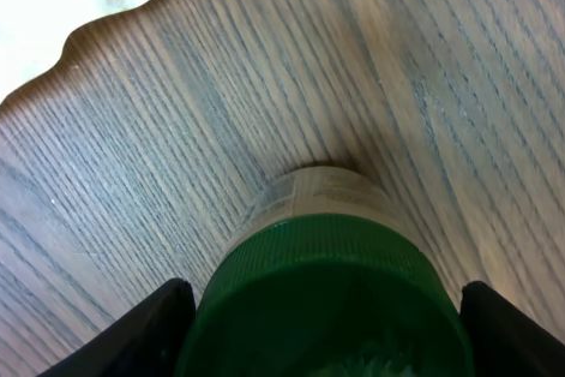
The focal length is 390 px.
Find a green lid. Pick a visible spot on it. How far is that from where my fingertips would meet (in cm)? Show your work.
Where the fingertips would meet: pixel (337, 302), depth: about 9.5 cm
Green lid: pixel (326, 303), depth: about 7.8 cm
Ahead = object depth - fingertip depth = 7.8 - 9.5 = -1.7 cm
Right of the fingertips: about -0.2 cm
Down from the fingertips: about -0.6 cm
Total distance = sqrt(ahead^2 + right^2 + down^2) = sqrt((-1.7)^2 + (-0.2)^2 + (-0.6)^2) = 1.8 cm
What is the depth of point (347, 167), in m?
0.160
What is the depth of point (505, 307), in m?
0.078
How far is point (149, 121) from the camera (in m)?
0.158
